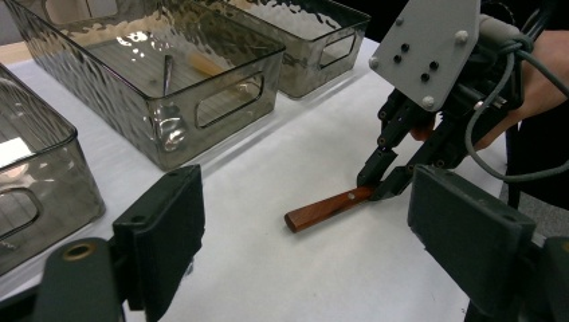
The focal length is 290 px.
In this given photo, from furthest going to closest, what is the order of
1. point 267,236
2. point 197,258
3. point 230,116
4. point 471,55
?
1. point 230,116
2. point 267,236
3. point 197,258
4. point 471,55

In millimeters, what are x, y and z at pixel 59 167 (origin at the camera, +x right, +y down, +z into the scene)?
(-129, 3, 166)

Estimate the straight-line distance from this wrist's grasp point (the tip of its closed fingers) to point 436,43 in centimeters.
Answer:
11.6

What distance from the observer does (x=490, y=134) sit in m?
0.209

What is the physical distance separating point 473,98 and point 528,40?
39mm

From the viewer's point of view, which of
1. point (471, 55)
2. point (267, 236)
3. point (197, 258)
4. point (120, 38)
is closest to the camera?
point (471, 55)

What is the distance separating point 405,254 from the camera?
231mm

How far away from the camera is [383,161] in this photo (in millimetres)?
248

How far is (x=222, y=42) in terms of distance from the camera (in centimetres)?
34.6

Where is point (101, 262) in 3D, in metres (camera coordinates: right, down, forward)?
(-0.037, 0.020, 0.058)

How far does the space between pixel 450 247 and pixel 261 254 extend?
15.7 centimetres

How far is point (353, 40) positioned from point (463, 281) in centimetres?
38.3

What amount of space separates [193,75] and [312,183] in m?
0.213

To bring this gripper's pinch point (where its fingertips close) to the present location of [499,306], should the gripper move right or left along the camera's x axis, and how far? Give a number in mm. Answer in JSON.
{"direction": "right", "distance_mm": 39}

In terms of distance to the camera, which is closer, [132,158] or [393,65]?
[393,65]

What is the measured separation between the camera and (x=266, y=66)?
0.278 m

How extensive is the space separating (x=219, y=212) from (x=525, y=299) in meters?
0.201

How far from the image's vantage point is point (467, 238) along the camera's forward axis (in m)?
0.071

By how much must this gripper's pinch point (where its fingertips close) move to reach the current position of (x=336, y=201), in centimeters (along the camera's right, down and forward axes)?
(3.3, 2.6, 12.7)

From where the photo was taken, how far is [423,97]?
17.5 centimetres

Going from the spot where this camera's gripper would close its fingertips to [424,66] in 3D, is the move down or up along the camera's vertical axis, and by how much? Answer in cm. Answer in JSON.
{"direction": "up", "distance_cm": 6.3}

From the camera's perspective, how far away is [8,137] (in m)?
0.253

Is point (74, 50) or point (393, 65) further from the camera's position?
point (74, 50)

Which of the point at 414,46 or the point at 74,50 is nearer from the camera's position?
the point at 414,46

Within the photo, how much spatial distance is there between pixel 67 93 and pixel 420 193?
0.362 meters

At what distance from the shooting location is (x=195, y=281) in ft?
0.636

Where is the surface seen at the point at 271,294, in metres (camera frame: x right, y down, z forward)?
(-0.008, 0.089, 0.195)
